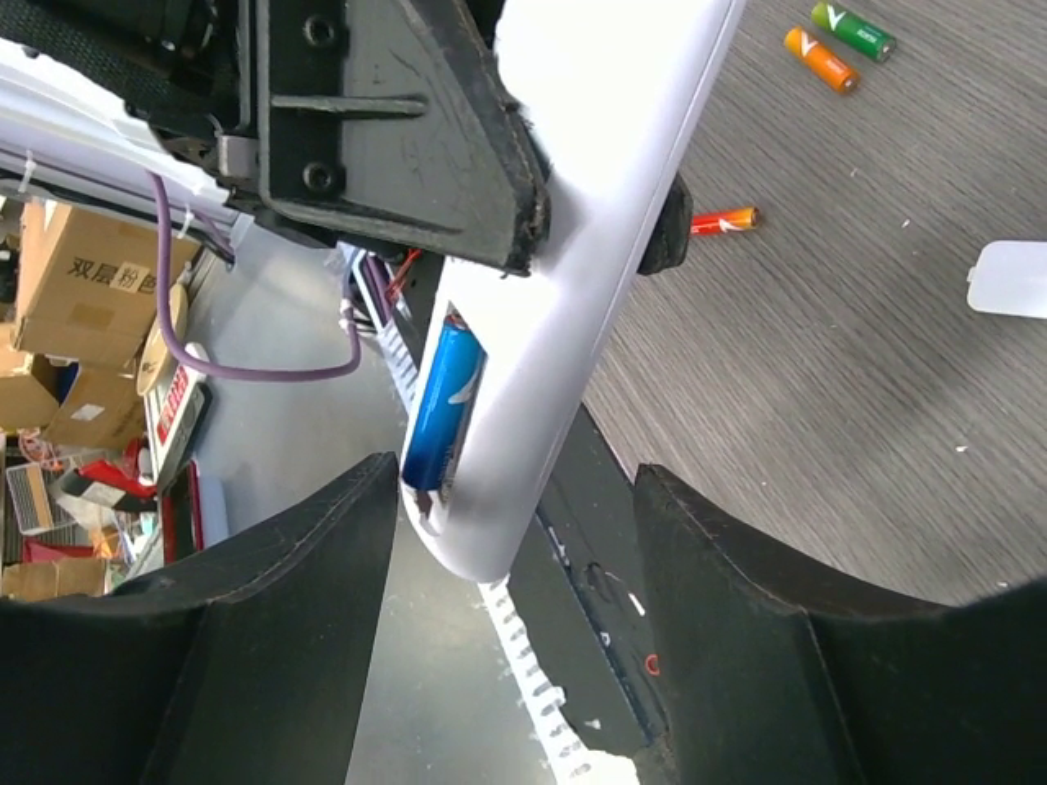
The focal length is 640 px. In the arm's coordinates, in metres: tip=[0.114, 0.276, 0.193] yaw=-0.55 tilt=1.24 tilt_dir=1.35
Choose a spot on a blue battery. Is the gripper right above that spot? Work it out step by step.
Blue battery: pixel (449, 393)
Where the gripper would land: (513, 469)
Offset right in the image ≈ 0.003 m
Offset up in the image ≈ 0.014 m
Image right, in the arm's axes = (cos(yaw), sin(yaw)) = (cos(-0.55), sin(-0.55)) = (0.853, -0.523)
Image up, in the arm's axes = (-sin(yaw), cos(yaw)) = (0.523, 0.853)
Move = offset right * image right + offset up * image up = 0.003 * (0.853, -0.523) + 0.014 * (0.523, 0.853) = (0.010, 0.010) m
Target = tip + move = (0.114, 0.276) + (0.010, 0.010) = (0.124, 0.286) m
Length of the move = sqrt(0.010^2 + 0.010^2) = 0.014 m
Lined up (within 0.02 m)? 0.014 < 0.02, so yes
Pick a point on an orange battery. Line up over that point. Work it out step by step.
Orange battery: pixel (838, 74)
Where the gripper would land: (513, 469)
Offset right in the image ≈ 0.041 m
Offset up in the image ≈ 0.186 m
Image right, in the arm's axes = (cos(yaw), sin(yaw)) = (cos(-0.55), sin(-0.55)) = (0.853, -0.523)
Image up, in the arm's axes = (-sin(yaw), cos(yaw)) = (0.523, 0.853)
Move = offset right * image right + offset up * image up = 0.041 * (0.853, -0.523) + 0.186 * (0.523, 0.853) = (0.132, 0.137) m
Target = tip + move = (0.114, 0.276) + (0.132, 0.137) = (0.246, 0.413) m
Length of the move = sqrt(0.132^2 + 0.137^2) = 0.190 m
Already lined up (within 0.02 m)? 0.190 >= 0.02, so no
